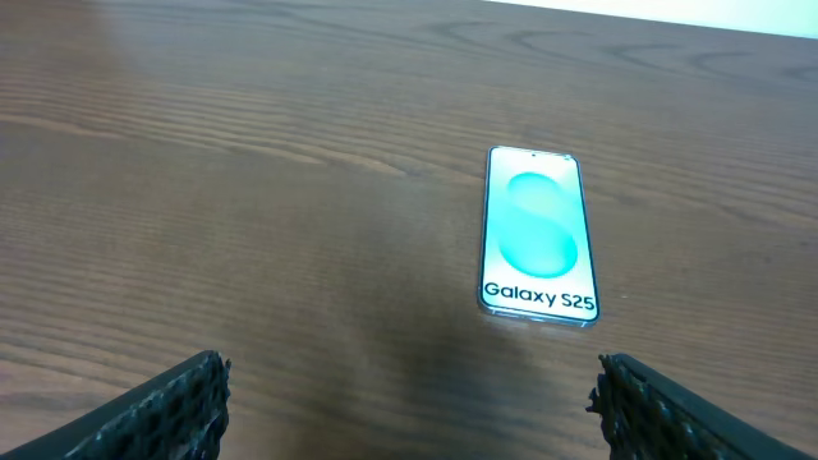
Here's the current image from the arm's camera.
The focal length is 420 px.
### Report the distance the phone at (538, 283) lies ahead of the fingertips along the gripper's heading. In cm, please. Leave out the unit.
13.7

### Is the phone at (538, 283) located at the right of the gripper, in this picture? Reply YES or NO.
YES

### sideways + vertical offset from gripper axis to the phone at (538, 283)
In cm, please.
right by 7.5, down by 6.4

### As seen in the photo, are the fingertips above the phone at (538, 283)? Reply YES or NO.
NO

